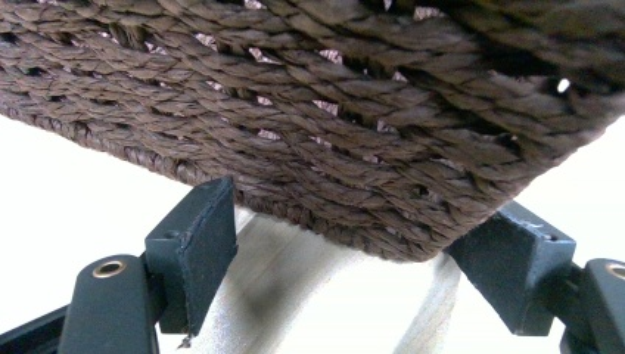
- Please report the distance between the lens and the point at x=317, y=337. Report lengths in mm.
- Its depth is about 93mm.
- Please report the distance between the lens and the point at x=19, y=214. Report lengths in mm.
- Its depth is about 113mm.
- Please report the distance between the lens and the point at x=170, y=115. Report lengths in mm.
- Its depth is about 89mm.
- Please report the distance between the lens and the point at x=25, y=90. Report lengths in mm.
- Its depth is about 107mm.
